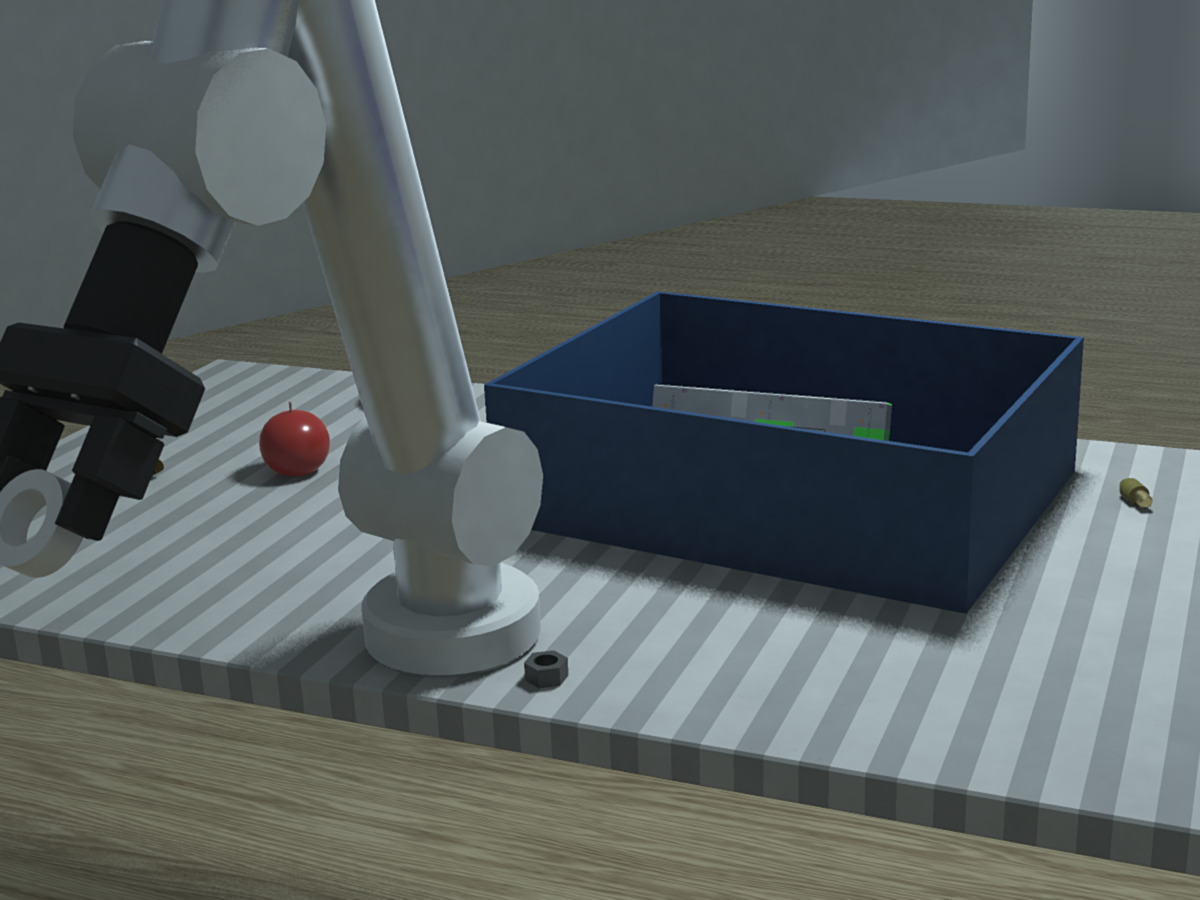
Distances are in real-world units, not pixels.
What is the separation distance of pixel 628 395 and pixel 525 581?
39.4 cm

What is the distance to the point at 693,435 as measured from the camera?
1.232m

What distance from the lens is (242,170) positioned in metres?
0.886

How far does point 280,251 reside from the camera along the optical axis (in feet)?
15.345

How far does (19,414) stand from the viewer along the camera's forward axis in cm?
88.1

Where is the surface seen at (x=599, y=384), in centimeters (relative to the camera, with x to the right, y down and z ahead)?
(0.0, -5.9, 147.2)

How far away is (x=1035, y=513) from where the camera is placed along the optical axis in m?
1.307

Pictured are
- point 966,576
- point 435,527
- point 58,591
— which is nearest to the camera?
point 435,527

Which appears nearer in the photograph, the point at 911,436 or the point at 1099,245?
the point at 911,436

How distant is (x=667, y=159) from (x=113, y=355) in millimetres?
4736

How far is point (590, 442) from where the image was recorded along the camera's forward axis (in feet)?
4.204

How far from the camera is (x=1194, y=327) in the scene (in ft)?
13.988

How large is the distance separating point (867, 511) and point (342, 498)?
0.372 metres

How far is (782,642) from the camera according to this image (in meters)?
1.139

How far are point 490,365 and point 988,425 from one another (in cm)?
284.6

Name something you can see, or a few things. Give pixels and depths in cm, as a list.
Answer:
- nut [546, 669]: 108.8 cm

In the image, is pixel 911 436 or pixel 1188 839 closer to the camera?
pixel 1188 839

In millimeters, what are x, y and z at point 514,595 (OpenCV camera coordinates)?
(-60, 101, 1146)
